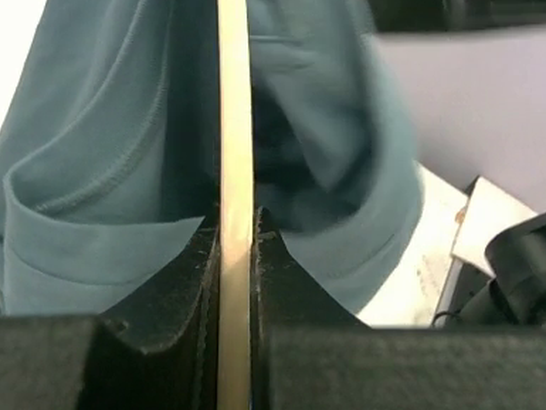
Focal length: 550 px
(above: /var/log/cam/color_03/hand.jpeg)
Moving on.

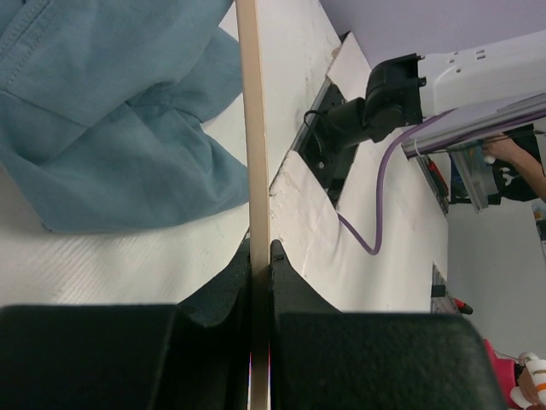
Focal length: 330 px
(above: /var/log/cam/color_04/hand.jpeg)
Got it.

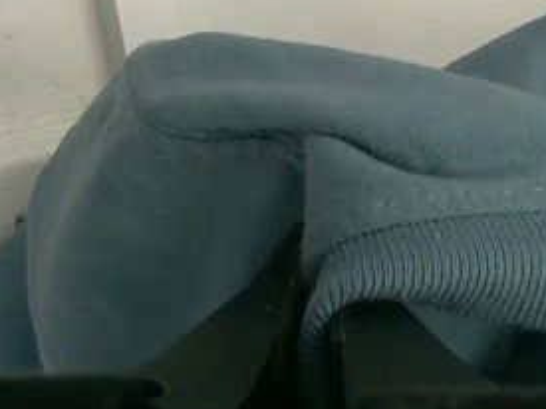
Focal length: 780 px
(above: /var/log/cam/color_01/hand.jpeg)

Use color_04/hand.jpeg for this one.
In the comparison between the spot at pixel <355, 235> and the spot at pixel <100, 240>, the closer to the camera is the spot at pixel <100, 240>.
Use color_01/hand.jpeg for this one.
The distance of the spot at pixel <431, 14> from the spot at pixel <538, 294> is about thirty-eight centimetres.
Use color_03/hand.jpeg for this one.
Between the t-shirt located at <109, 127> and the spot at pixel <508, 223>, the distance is sixty-seven centimetres.
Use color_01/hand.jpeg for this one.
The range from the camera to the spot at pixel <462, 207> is eleven centimetres.
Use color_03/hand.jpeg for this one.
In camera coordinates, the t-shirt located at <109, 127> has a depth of nineteen centimetres.
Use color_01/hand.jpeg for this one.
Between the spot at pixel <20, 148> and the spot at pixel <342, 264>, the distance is twenty-six centimetres.
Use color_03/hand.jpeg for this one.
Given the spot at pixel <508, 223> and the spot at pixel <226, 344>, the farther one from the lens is the spot at pixel <508, 223>.
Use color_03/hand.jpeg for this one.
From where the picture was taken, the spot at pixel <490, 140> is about seventy-seven centimetres away.
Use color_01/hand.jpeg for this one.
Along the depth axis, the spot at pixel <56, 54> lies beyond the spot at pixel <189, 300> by eighteen centimetres.
